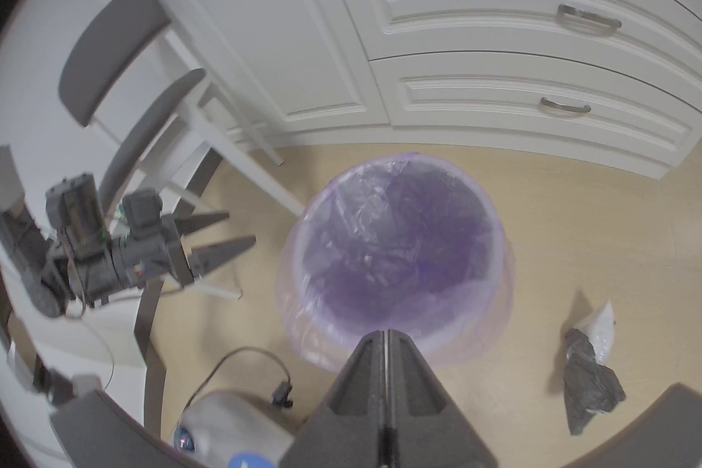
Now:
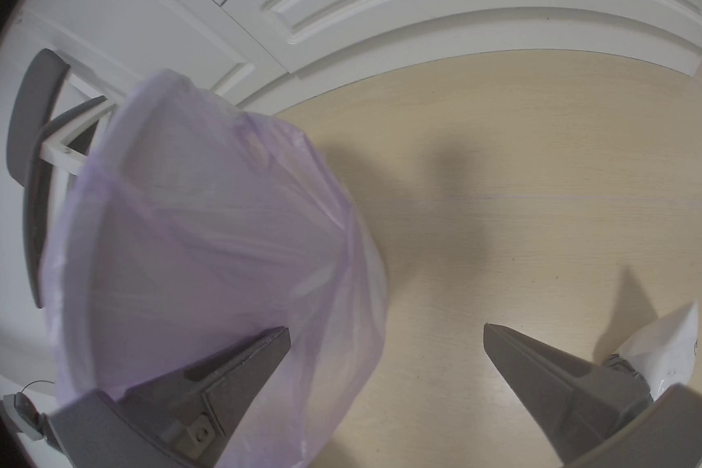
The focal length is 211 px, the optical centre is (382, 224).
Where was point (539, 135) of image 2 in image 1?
[542, 213]
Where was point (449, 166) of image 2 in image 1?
hidden
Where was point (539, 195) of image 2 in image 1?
[538, 245]
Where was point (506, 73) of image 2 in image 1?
[531, 170]
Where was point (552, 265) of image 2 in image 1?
[540, 281]
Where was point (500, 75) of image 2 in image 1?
[528, 170]
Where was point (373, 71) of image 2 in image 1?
[448, 142]
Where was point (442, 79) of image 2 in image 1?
[493, 164]
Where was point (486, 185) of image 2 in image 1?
[512, 236]
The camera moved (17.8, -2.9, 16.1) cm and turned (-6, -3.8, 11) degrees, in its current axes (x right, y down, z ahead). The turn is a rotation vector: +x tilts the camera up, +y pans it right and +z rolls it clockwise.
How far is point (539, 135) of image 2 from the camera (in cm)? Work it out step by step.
Match in image 1: (542, 213)
Lens distortion: too large to triangulate
Depth ≈ 20.2 cm
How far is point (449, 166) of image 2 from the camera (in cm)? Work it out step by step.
Match in image 1: hidden, so can't triangulate
Depth ≈ 24.1 cm
